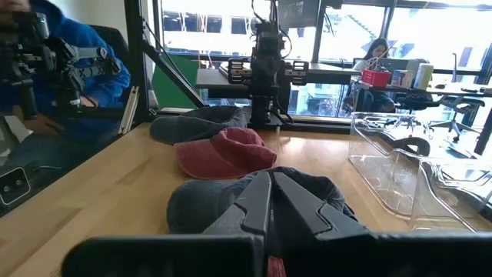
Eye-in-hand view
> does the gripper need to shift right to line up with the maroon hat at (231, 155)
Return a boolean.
False
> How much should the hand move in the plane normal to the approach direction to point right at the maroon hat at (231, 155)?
The gripper should go 0.047m left and 0.141m down.
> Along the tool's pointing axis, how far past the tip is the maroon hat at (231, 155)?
0.345m from the fingertips.
